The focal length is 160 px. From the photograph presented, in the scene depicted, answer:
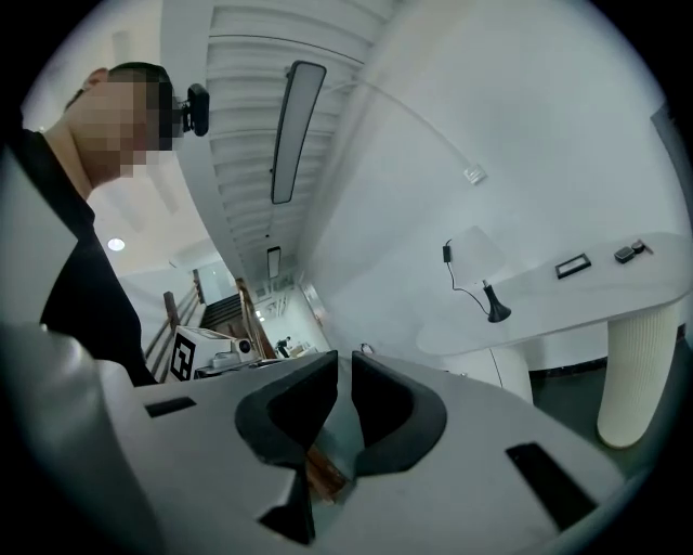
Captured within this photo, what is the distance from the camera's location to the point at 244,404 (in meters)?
0.045

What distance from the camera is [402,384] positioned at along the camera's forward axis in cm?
6.5

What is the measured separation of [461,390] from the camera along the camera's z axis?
54mm
